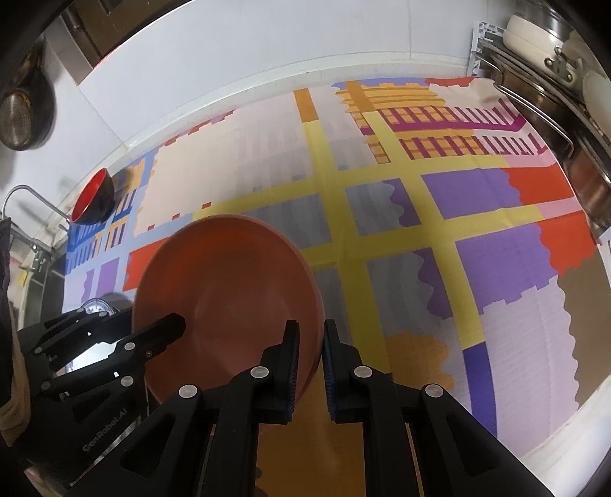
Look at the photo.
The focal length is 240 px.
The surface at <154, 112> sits 0.30 meters from the camera.
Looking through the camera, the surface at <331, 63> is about 0.29 meters away.
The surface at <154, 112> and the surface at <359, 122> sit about 0.37 meters from each other.
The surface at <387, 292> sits 0.18 meters from the camera.
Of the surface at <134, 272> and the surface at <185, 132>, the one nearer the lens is the surface at <134, 272>.
